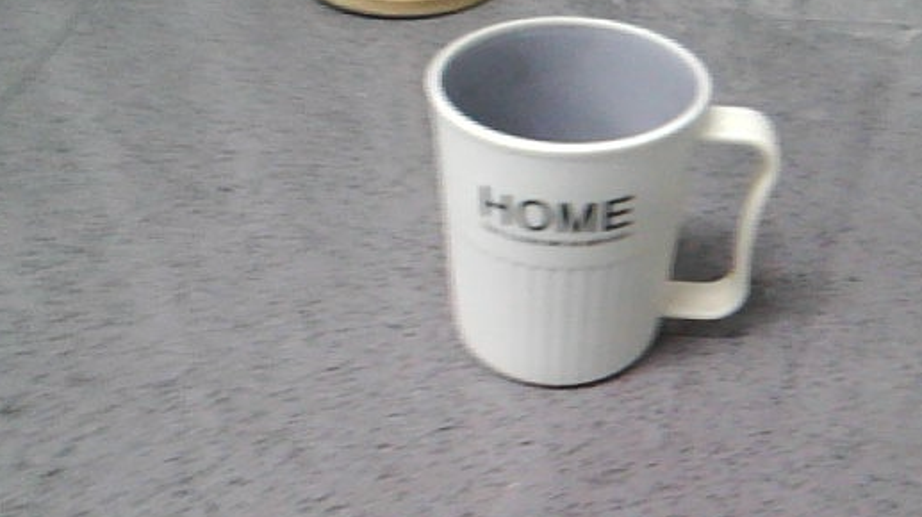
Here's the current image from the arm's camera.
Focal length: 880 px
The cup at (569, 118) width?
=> 104 millimeters
